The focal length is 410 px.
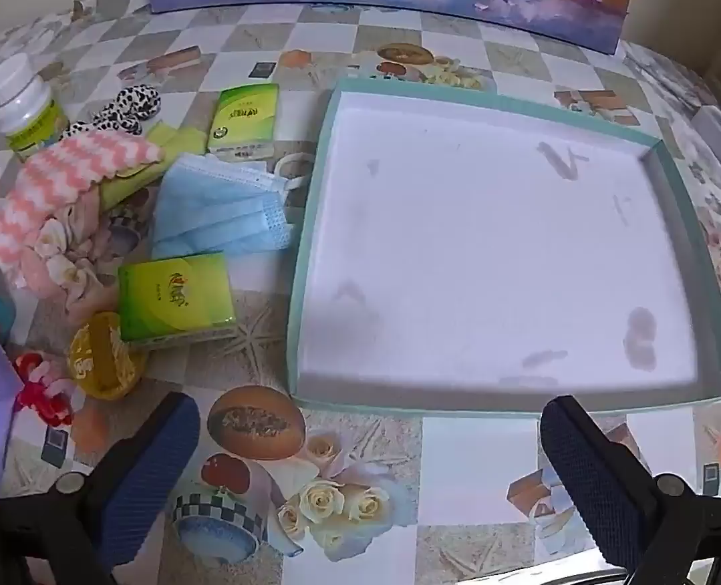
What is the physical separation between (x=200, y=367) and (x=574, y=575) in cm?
25.1

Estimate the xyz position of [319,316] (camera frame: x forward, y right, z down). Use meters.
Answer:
(0.232, -0.023, 0.014)

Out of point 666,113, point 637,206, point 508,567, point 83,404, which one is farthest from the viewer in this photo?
point 666,113

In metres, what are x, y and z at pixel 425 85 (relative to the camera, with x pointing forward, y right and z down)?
(0.281, 0.050, -0.157)

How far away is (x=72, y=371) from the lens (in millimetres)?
192

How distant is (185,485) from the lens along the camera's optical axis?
190mm

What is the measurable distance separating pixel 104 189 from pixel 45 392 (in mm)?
136

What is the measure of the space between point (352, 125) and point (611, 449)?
28.2cm

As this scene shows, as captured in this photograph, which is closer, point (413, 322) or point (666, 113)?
point (413, 322)

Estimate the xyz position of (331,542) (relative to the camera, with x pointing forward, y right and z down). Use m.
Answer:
(0.183, -0.015, 0.129)

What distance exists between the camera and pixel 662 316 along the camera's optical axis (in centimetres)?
23.9

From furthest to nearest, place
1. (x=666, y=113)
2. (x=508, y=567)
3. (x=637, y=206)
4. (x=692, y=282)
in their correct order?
(x=666, y=113) → (x=637, y=206) → (x=692, y=282) → (x=508, y=567)

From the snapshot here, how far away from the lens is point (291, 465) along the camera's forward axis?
20.0 centimetres

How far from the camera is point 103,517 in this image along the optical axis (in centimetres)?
5.7

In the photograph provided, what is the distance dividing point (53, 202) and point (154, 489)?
20.6 cm

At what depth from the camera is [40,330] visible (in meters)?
0.220

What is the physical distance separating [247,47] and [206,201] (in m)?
0.221

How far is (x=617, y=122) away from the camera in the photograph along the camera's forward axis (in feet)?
1.074

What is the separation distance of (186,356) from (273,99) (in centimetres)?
19.5

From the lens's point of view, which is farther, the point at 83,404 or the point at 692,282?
the point at 692,282

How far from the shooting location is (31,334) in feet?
0.714

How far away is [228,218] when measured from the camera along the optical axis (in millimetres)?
231

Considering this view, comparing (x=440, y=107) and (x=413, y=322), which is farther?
(x=440, y=107)
